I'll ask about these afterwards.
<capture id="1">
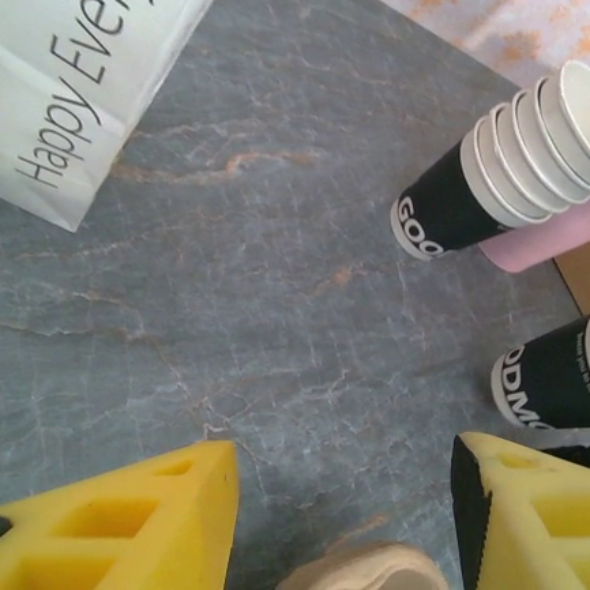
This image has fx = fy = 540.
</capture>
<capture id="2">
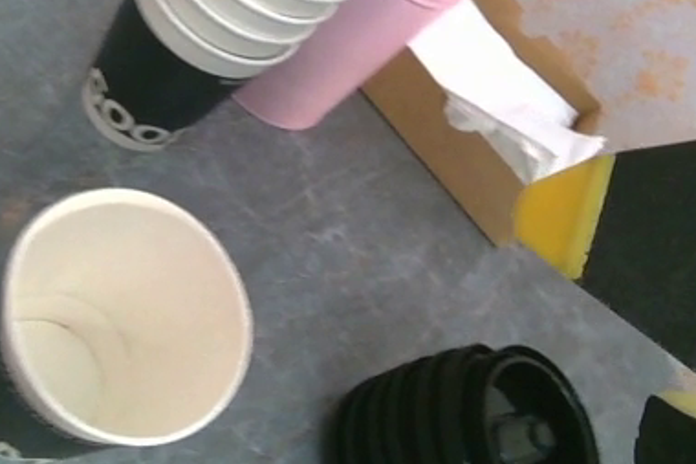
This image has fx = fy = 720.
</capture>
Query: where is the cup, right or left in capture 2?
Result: Left
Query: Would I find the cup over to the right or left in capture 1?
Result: Right
